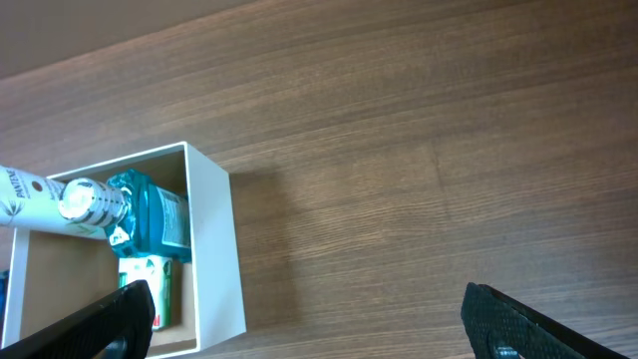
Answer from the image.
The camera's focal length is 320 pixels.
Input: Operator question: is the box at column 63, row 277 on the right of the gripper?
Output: no
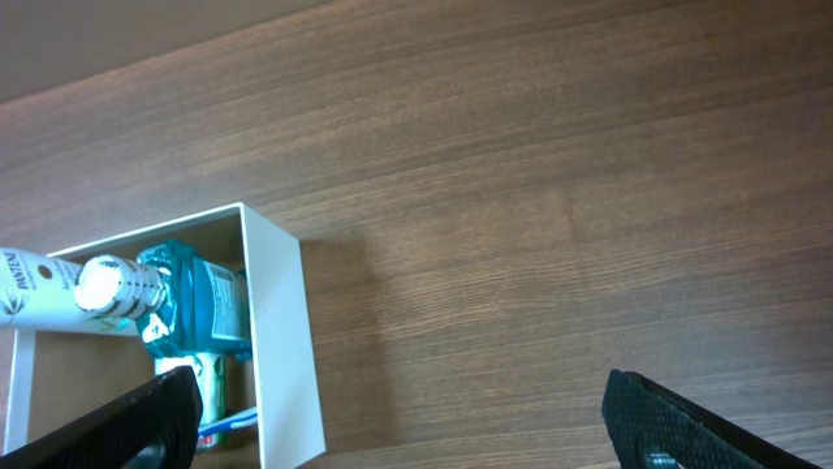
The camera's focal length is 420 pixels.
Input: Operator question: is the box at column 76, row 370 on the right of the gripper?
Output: no
